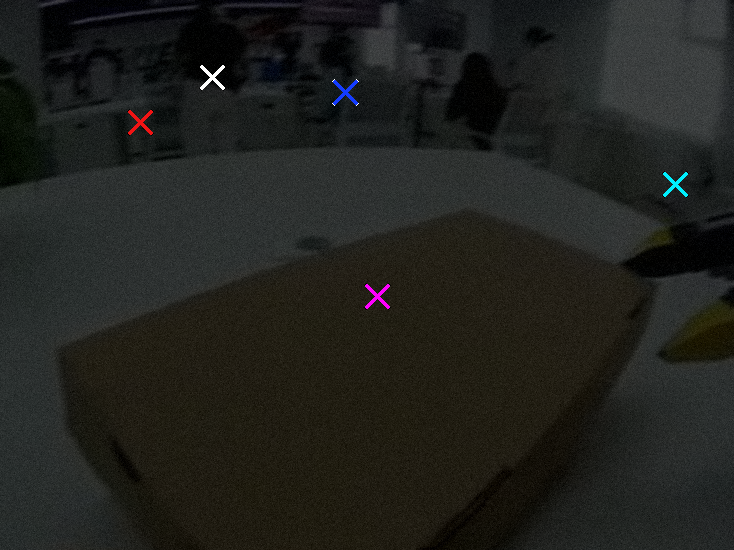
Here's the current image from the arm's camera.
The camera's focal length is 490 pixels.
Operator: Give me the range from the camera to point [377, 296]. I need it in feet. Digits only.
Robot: 0.7
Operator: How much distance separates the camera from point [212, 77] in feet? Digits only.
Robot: 8.1
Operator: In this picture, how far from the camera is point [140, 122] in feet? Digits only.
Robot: 9.2
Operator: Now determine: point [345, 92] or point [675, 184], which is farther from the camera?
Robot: point [675, 184]
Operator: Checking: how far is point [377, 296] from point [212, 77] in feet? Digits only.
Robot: 8.7
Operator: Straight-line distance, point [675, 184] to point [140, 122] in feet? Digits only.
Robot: 14.7
